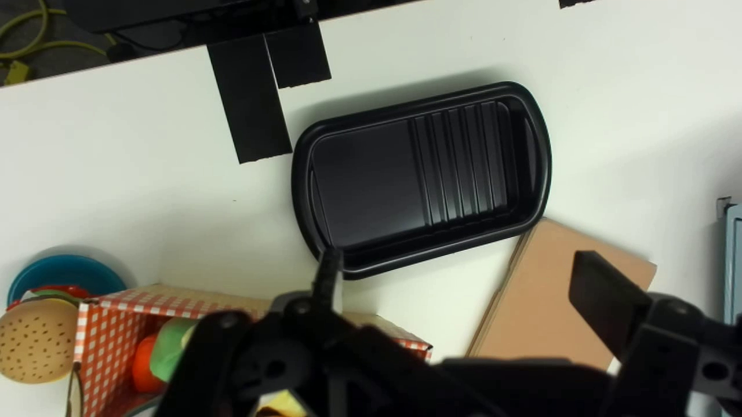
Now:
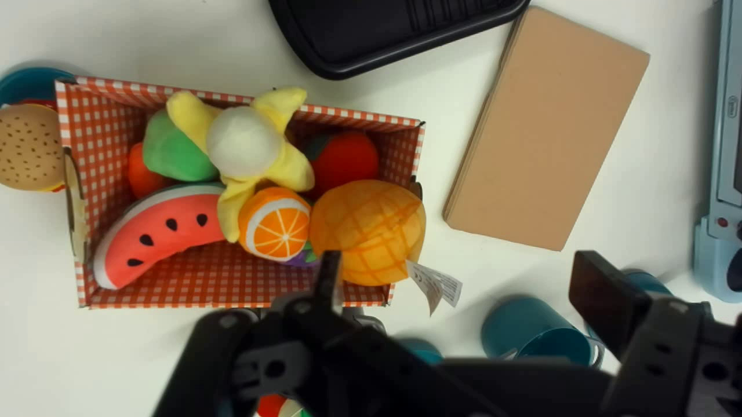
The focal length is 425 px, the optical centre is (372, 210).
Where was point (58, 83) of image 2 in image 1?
[82, 304]
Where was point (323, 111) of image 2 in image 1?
hidden
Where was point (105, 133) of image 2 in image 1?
[118, 333]
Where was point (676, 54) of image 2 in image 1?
[682, 263]
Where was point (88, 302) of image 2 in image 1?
out of view
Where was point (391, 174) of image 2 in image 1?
hidden
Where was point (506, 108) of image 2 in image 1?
[514, 307]
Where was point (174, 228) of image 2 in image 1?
out of view
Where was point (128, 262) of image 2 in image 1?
out of view
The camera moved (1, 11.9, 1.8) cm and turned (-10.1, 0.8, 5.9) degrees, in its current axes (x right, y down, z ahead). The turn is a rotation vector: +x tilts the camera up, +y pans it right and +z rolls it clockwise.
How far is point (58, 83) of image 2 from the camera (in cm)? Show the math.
In image 1: (82, 304)
Lens distortion: small
Without the rotation = (82, 304) rotated by (10.1, -0.8, -5.9) degrees = (89, 257)
Disparity in y = 257 - 83 = 174 px
Pixels from centre = 257 - 210 = 47 px
Depth = (focal length × move down - pixels from centre × move ahead) / disparity = (425 × 11.9 - 47 × 1.8) / 174 = (5057.5 - 84.6) / 174 = 4972.9 / 174 = 28.6 cm
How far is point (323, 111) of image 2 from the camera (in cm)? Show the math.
In image 1: hidden, so can't triangulate
Depth ≈ 33.3 cm
